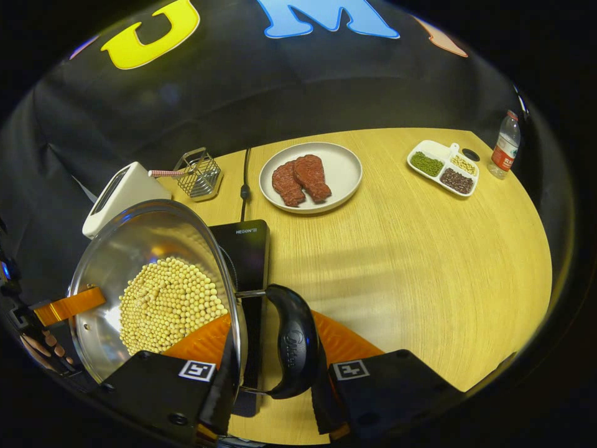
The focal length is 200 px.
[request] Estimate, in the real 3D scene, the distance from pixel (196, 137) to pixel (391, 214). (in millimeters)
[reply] Roughly 562 mm
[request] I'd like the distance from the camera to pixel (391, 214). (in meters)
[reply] Roughly 0.318 m
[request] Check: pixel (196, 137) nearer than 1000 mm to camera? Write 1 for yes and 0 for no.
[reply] 1
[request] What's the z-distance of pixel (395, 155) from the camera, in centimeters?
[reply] Roughly 40.2 cm
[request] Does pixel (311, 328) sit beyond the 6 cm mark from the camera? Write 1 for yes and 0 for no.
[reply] 1
